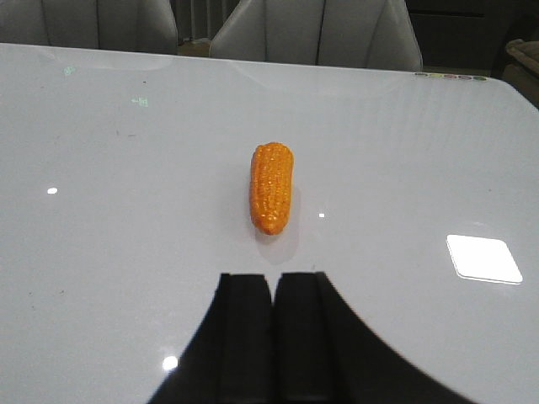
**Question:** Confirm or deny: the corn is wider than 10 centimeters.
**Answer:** no

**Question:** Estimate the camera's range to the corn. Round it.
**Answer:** around 39 centimeters

